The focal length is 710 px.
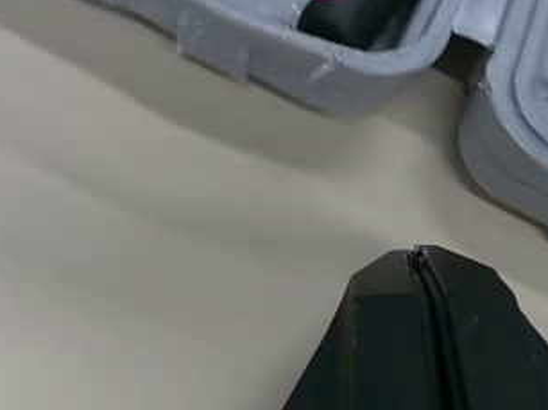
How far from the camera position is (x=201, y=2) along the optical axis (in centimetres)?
10.7

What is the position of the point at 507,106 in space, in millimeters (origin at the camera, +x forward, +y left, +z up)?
(109, -37, 16)

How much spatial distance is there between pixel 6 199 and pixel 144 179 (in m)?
0.020

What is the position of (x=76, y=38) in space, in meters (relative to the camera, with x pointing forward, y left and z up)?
(0.122, 0.033, 0.028)

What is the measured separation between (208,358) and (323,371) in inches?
1.43

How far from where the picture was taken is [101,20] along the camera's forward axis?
0.124m

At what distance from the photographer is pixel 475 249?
0.391 ft

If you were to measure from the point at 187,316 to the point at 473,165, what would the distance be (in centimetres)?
5.4

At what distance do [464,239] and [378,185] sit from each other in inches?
0.70

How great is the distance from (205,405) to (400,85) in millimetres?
57

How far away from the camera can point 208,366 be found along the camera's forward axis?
103 mm

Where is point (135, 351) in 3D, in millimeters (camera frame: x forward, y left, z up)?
(102, 20, -21)

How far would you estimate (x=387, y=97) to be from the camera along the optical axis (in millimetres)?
115

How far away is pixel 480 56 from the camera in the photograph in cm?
11.9

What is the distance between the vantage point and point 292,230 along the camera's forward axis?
0.377 feet

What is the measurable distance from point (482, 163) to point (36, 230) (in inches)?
2.81

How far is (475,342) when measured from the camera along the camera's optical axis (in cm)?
6.7

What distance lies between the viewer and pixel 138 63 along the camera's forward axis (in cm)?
12.2
